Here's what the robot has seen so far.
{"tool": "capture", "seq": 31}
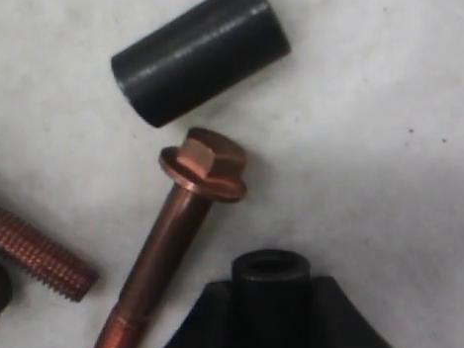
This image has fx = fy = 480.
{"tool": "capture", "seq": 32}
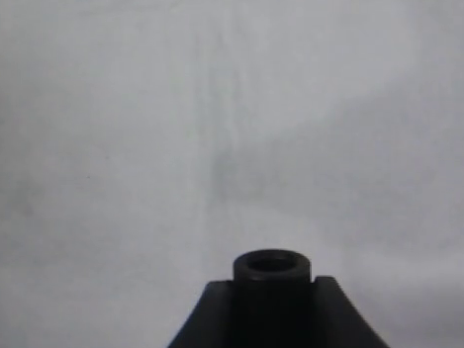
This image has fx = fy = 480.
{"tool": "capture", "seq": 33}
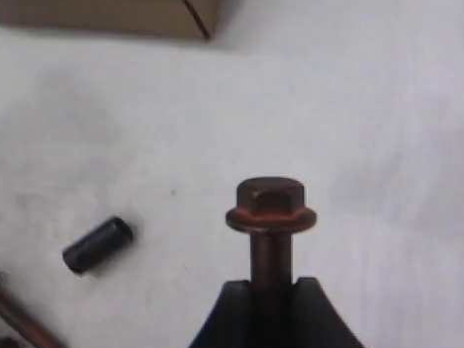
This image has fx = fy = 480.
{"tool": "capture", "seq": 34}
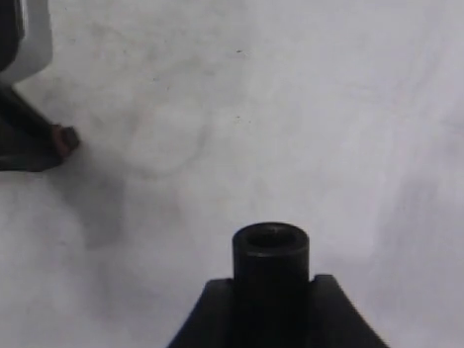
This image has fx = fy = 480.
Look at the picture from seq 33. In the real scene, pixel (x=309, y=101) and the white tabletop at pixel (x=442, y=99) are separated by 7.0 centimetres, point to point.
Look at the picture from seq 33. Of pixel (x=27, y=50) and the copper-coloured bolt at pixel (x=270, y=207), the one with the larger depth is pixel (x=27, y=50).
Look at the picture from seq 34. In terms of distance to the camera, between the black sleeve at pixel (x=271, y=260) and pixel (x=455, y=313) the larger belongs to pixel (x=455, y=313).
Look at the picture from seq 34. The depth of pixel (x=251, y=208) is 27.2 centimetres.
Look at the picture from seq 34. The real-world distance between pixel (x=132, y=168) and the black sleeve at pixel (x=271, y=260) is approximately 19.0 centimetres.
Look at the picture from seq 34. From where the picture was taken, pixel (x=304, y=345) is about 11.0 centimetres away.
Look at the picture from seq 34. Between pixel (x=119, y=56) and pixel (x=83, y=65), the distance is 2.1 centimetres.
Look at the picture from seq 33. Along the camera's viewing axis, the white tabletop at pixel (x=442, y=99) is 25.1 centimetres out.
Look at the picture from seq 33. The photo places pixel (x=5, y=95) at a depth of 30.7 centimetres.
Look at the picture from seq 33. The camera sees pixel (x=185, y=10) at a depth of 25.6 centimetres.
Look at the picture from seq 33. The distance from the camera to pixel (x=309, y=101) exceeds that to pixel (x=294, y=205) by 17.1 centimetres.
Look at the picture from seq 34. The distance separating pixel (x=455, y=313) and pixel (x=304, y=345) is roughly 18.0 centimetres.
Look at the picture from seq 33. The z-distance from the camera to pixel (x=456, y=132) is 24.7 centimetres.
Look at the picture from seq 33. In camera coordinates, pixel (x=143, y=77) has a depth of 29.0 centimetres.
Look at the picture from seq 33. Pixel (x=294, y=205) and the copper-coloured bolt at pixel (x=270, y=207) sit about 0.5 centimetres from each other.
